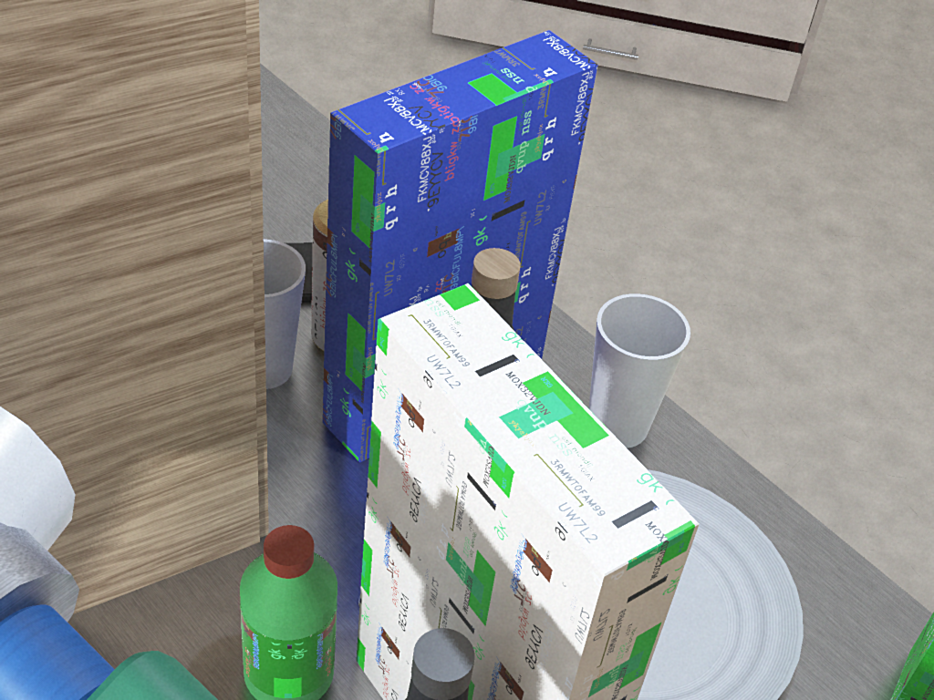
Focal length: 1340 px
For this image, determine the depth of the point at [651, 525]. A rough figure will do. It's about 60 centimeters away.
From this vantage point, how far off is the point at [439, 305]? A rough figure will do. It's roughly 69 centimeters from the lens.
If you measured straight from the box near [506, 518] to the bottle near [288, 619] with a ruler, what would you get? A rough figure will do. About 23 centimeters, straight-line.
How distant is the point at [875, 288] from the cup near [631, 376]? A rough figure will do. It's about 152 centimeters.
What's the depth of the point at [575, 209] in this frame? A rough figure will do. Maybe 247 centimeters.
